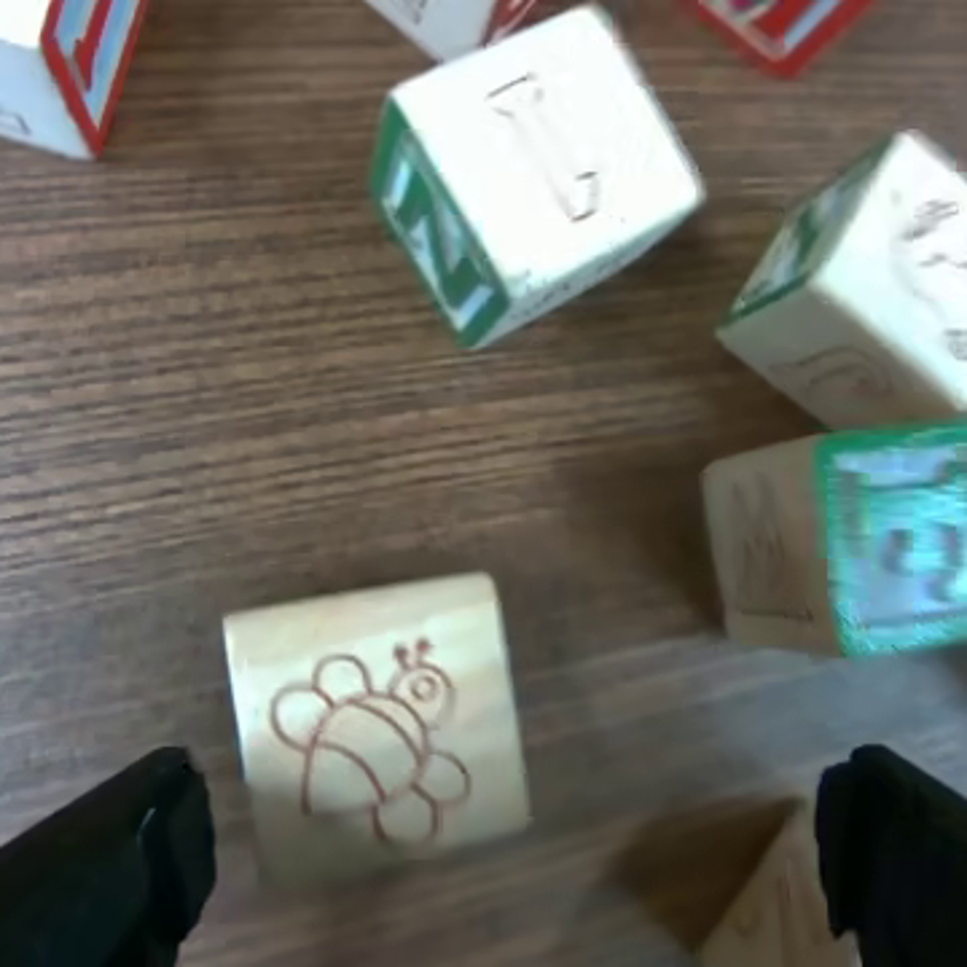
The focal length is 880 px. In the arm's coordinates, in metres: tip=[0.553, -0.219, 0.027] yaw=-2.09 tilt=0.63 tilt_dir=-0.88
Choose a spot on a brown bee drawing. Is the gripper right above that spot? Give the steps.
Brown bee drawing: pixel (372, 731)
Going straight down, the gripper lands at: (505, 780)
Offset right in the image ≈ -0.016 m
Offset up in the image ≈ 0.006 m
Image right, in the arm's axes = (cos(yaw), sin(yaw)) = (cos(-2.09), sin(-2.09)) = (-0.496, -0.868)
Image up, in the arm's axes = (-sin(yaw), cos(yaw)) = (0.868, -0.496)
Move = offset right × image right + offset up × image up = -0.016 × (-0.496, -0.868) + 0.006 × (0.868, -0.496) = (0.013, 0.011) m
New position = tip + move = (0.553, -0.219) + (0.013, 0.011) = (0.566, -0.208) m
Distance to move = √(0.013² + 0.011²) = 0.017 m
Lined up (within 0.02 m)? 0.017 < 0.02, so yes
